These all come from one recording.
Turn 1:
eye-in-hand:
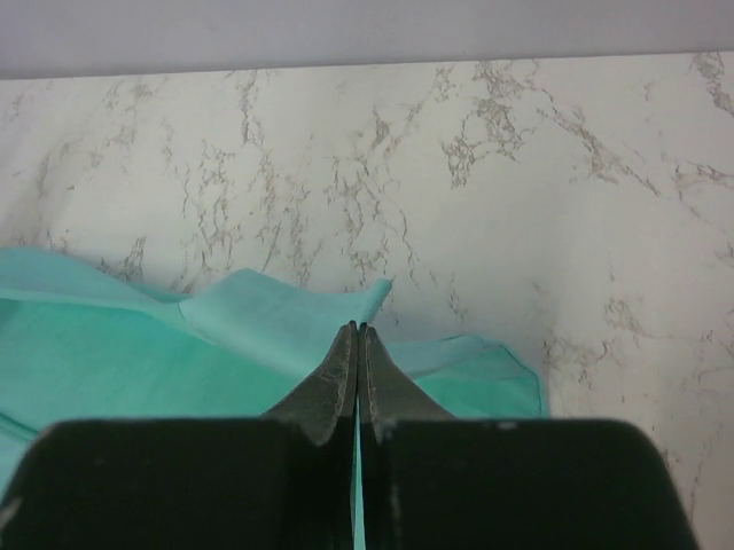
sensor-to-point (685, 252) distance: 0.295 metres.
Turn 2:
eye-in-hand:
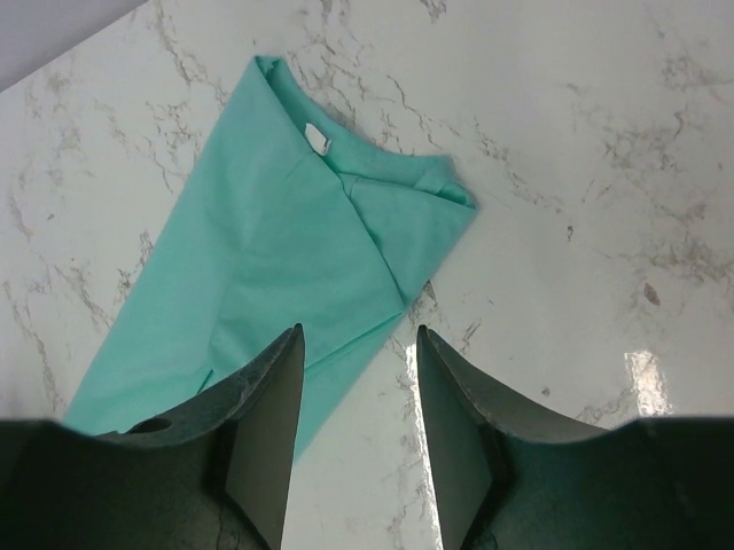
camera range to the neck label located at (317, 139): 0.324 metres.
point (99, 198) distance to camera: 0.450 metres.
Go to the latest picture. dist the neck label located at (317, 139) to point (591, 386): 0.241 metres.
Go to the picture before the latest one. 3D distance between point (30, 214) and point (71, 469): 0.621 metres.
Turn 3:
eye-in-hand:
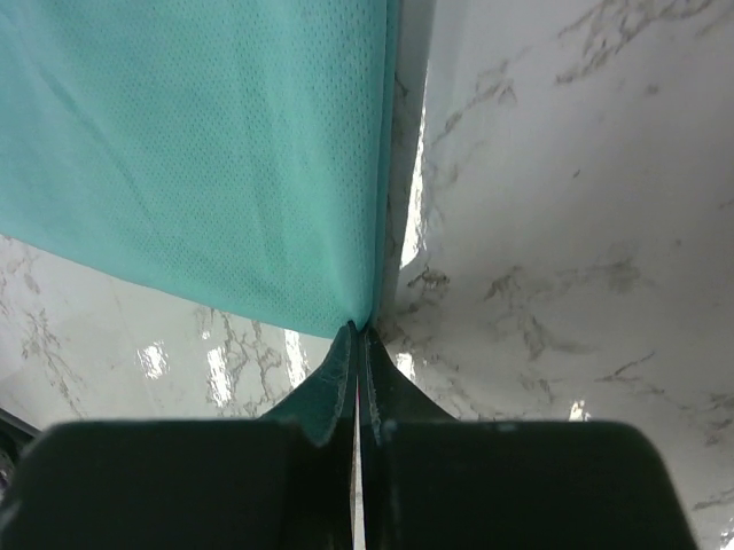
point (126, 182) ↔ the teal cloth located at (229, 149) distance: 0.054 metres.
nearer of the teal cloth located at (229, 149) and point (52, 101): The teal cloth located at (229, 149).
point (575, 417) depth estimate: 0.129 metres.
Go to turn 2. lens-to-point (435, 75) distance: 0.303 metres.
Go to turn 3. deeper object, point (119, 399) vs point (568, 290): Point (119, 399).
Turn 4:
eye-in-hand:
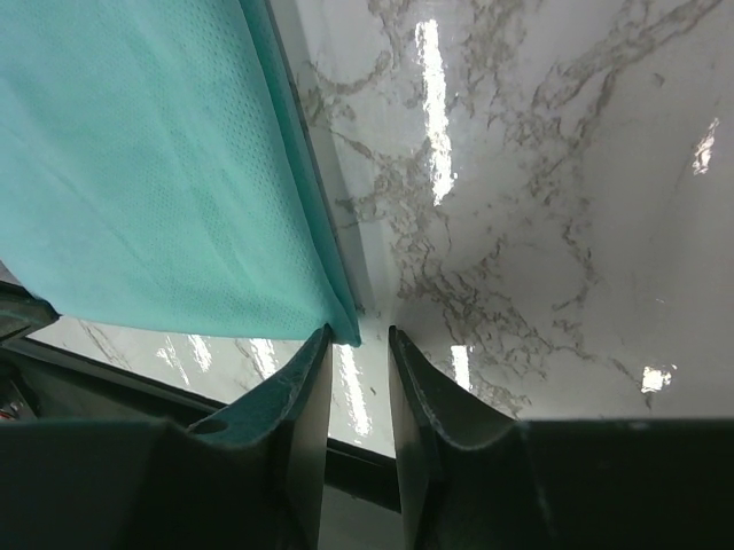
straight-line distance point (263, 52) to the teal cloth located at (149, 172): 0.068 metres.
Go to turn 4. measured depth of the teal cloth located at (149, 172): 0.160 metres.
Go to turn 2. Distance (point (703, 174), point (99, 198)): 0.498 metres.
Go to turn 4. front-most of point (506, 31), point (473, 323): Point (506, 31).
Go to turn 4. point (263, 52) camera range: 0.119 metres.
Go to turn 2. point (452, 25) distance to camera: 0.298 metres.
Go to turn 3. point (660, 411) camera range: 0.117 metres.
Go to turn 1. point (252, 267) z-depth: 0.395 metres.
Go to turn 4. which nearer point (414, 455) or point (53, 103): Point (414, 455).
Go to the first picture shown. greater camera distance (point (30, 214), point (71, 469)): Point (30, 214).
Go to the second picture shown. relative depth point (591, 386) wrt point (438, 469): 0.151 metres.
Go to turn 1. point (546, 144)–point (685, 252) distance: 0.128 metres.
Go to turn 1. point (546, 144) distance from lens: 0.357 metres.
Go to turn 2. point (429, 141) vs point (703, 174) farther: Point (429, 141).
